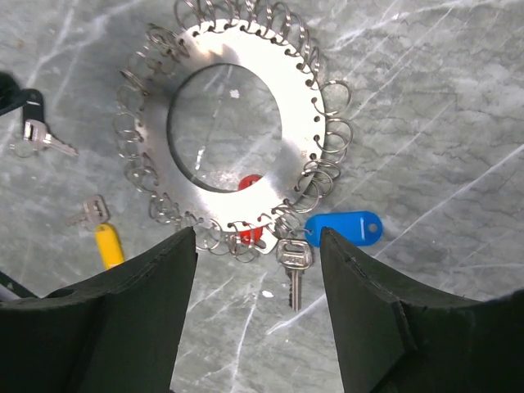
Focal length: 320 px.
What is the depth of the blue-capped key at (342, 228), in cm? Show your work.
Real size ≈ 4.7 cm
Opposite edges: (306, 229), (382, 228)
Size in pixels = √((382 - 306)² + (229 - 228)²) = 76 px
Distance = focal length × real size / size in pixels = 320 × 4.7 / 76 = 19.8 cm
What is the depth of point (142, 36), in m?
0.227
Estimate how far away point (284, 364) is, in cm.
24.1
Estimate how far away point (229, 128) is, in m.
0.220
